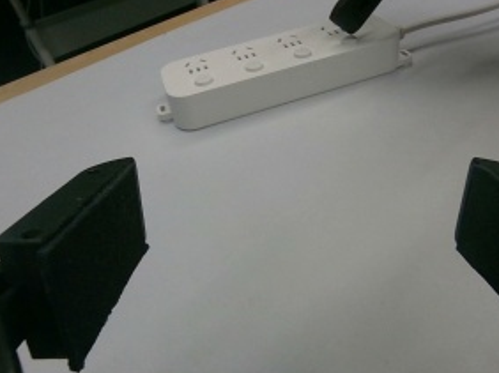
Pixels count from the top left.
Can you estimate how long the power strip located at (225, 83) is? (in mm) A rough figure will do.
Around 197 millimeters
